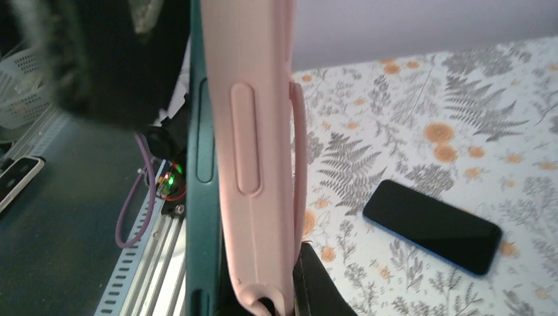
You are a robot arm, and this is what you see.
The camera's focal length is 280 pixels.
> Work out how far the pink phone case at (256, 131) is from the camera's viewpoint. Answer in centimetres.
4.4
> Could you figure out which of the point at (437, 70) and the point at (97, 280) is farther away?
point at (437, 70)
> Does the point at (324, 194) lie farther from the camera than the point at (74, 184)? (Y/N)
N
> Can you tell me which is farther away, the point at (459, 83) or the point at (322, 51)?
point at (322, 51)
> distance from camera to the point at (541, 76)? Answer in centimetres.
44.5
